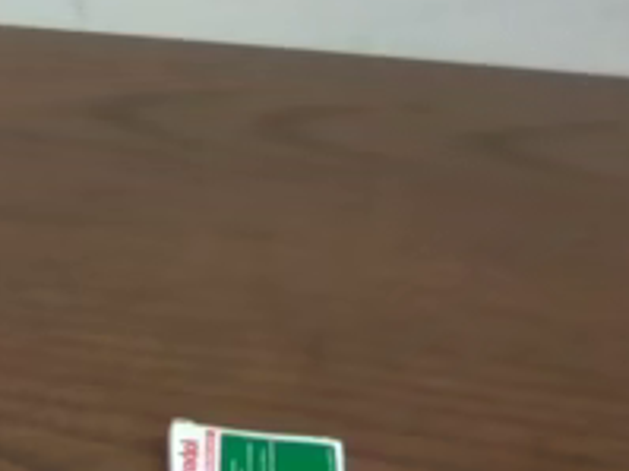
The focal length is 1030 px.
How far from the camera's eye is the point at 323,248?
0.449 meters

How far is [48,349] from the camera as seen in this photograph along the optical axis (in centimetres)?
36.9

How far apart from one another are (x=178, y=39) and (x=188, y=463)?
374 mm

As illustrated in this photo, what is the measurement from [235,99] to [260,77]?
3.4cm

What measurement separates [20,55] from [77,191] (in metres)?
0.151

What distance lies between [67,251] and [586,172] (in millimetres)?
272

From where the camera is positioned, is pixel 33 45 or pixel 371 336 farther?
pixel 33 45

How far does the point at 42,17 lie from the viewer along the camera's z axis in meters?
0.598

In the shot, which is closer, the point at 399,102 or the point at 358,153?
the point at 358,153

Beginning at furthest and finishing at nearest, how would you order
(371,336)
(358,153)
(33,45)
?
(33,45) → (358,153) → (371,336)

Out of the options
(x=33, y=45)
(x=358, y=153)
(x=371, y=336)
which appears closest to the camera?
(x=371, y=336)

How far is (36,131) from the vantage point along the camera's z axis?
1.639ft

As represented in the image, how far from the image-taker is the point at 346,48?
0.622 meters

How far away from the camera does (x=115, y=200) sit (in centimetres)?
45.7

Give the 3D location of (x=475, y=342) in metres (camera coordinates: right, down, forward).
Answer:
(0.061, 0.041, 0.409)

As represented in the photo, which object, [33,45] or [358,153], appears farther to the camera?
[33,45]

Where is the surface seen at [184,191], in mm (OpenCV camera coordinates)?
(-61, -21, 473)

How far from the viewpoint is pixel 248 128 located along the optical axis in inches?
20.96

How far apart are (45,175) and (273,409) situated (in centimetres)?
17.6

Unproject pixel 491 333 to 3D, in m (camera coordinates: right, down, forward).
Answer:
(0.068, 0.038, 0.417)

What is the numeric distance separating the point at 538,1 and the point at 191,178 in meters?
0.254

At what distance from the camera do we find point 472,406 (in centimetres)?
37.9

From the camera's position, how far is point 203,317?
1.301 ft
